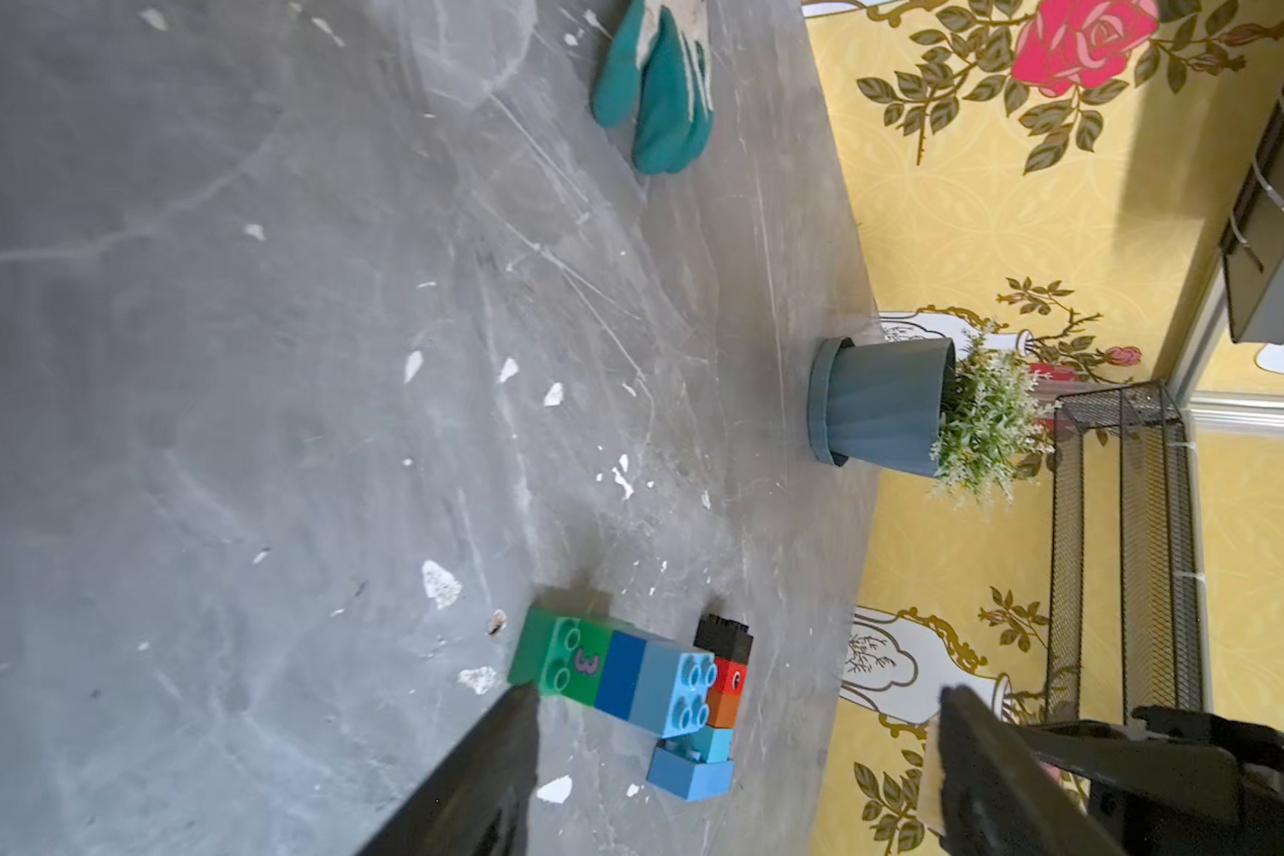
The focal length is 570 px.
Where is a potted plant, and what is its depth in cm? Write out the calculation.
Position in the image: (922, 414)
Opposite edges: (910, 473), (944, 339)
Apparent span = sqrt((944 - 910)^2 + (473 - 339)^2) = 138 px
Real span: about 12.5 cm
Distance from the camera = focal length * real span / apparent span = 570 * 12.5 / 138 = 51.6 cm
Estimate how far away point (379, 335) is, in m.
0.20
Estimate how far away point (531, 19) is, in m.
0.25
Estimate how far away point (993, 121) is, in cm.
58.9
